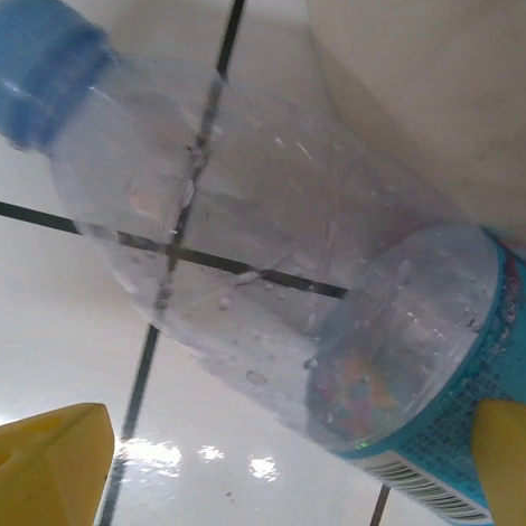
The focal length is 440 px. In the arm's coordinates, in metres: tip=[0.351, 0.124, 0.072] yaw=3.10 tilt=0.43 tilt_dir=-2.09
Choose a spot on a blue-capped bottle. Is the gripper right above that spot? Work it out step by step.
Blue-capped bottle: pixel (260, 269)
Where the gripper would land: (289, 421)
Gap right in the image ≈ 0.003 m
Gap up in the image ≈ 0.028 m
Image right, in the arm's axes = (cos(yaw), sin(yaw)) = (cos(3.10), sin(3.10)) = (-0.999, 0.042)
Image up, in the arm's axes = (-sin(yaw), cos(yaw)) = (-0.042, -0.999)
Move = gap right * image right + gap up * image up = 0.003 * (-0.999, 0.042) + 0.028 * (-0.042, -0.999) = (-0.004, -0.028) m
New position = tip + move = (0.351, 0.124) + (-0.004, -0.028) = (0.347, 0.096) m
Length of the move = sqrt((-0.004)^2 + (-0.028)^2) = 0.028 m
Lined up (within 0.02 m)? 0.028 >= 0.02, so no
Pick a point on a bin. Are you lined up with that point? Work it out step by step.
Bin: pixel (484, 101)
Where the gripper would land: (289, 421)
Gap right in the image ≈ 0.031 m
Gap up in the image ≈ 0.063 m
Image right, in the arm's axes = (cos(yaw), sin(yaw)) = (cos(3.10), sin(3.10)) = (-0.999, 0.042)
Image up, in the arm's axes = (-sin(yaw), cos(yaw)) = (-0.042, -0.999)
Move = gap right * image right + gap up * image up = 0.031 * (-0.999, 0.042) + 0.063 * (-0.042, -0.999) = (-0.034, -0.062) m
New position = tip + move = (0.351, 0.124) + (-0.034, -0.062) = (0.317, 0.062) m
Length of the move = sqrt((-0.034)^2 + (-0.062)^2) = 0.071 m
Lined up (within 0.02 m)? 0.071 >= 0.02, so no
